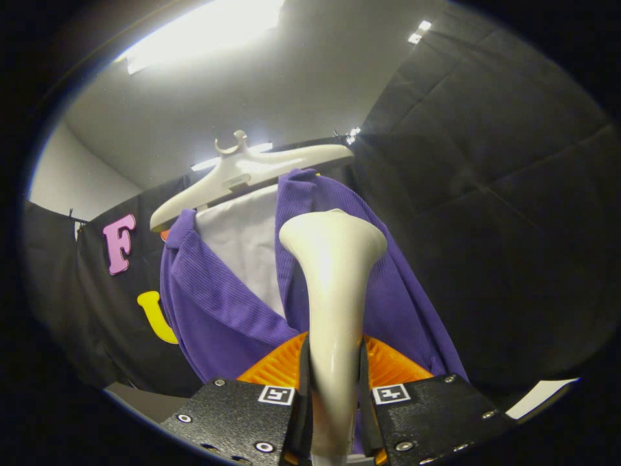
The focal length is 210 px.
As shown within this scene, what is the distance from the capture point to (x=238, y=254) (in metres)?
0.261

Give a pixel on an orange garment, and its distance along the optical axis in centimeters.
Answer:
(273,366), 8.6 centimeters

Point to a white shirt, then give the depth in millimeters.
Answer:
[242,246], 265 millimeters

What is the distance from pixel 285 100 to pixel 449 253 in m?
2.558

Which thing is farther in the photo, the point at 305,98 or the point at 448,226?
the point at 305,98

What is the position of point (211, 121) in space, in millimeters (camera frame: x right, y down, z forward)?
(-1227, -1540, 2024)

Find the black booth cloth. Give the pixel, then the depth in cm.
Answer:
[494,195], 39.5 cm

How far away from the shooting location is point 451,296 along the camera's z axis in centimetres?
61.0

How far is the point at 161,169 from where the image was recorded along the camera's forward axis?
2454 millimetres

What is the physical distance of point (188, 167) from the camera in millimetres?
2745

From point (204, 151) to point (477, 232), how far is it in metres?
3.185

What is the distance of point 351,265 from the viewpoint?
0.128 metres

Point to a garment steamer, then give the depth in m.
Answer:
[334, 285], 0.122 m

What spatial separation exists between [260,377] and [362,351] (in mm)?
58

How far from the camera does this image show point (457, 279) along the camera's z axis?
57.8 centimetres

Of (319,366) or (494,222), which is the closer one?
(319,366)

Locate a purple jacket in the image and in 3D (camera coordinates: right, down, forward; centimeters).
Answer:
(216, 311), at (-10.6, 9.7, 20.3)

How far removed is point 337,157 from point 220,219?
22.7 centimetres

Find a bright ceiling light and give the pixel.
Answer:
(204,33)

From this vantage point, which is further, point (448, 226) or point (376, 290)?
point (448, 226)

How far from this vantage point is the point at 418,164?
2.281 feet

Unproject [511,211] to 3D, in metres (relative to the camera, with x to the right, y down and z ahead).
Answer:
(0.495, -0.071, 0.348)

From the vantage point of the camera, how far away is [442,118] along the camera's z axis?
1.611 ft
